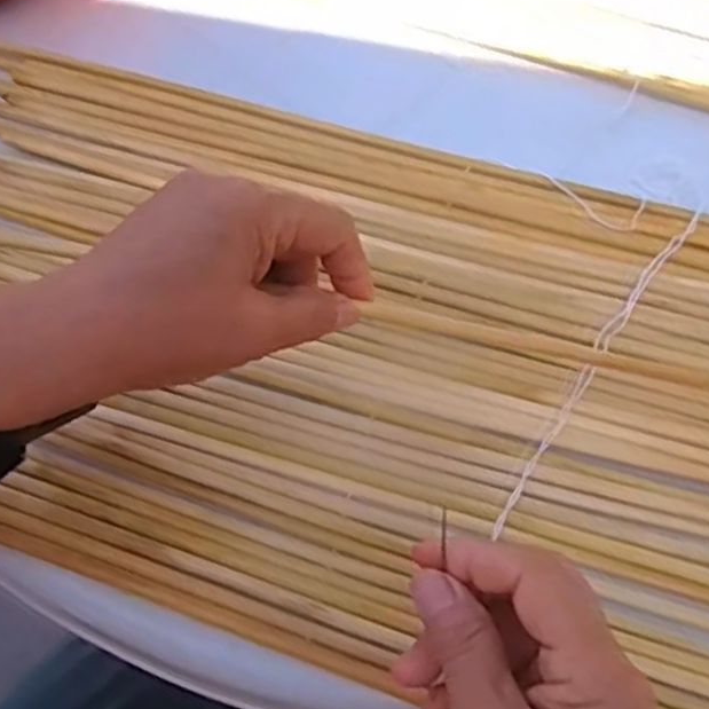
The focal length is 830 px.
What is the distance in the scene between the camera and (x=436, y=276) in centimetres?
44.6

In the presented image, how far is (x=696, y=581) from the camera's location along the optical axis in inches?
15.01

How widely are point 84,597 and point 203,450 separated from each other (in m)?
0.088

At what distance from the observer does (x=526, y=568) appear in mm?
269

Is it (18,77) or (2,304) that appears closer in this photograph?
(2,304)

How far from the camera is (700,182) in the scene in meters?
0.498

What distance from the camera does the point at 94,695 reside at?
0.488 m

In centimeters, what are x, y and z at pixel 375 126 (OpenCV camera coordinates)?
(1.1, -14.4, 52.5)

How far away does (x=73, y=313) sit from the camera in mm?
253

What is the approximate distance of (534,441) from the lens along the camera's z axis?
399mm

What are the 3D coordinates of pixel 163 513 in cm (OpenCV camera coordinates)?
(-8.9, 7.4, 37.7)

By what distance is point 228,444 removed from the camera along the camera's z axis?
395 mm

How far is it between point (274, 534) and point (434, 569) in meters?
0.117

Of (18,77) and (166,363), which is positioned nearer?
(166,363)

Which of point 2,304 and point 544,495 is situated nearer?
point 2,304

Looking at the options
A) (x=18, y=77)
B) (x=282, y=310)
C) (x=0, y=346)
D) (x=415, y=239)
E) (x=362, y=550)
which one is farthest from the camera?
(x=18, y=77)

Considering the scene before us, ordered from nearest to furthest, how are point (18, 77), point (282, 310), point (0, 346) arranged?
point (0, 346) → point (282, 310) → point (18, 77)

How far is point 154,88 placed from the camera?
1.696 feet

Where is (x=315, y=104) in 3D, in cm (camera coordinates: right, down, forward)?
(-2.6, -15.9, 52.5)

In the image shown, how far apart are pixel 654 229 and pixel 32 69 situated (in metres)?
0.383

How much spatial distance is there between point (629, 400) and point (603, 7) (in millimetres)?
308

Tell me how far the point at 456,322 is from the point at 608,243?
9.9 centimetres

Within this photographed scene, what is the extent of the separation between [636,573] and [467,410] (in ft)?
0.342
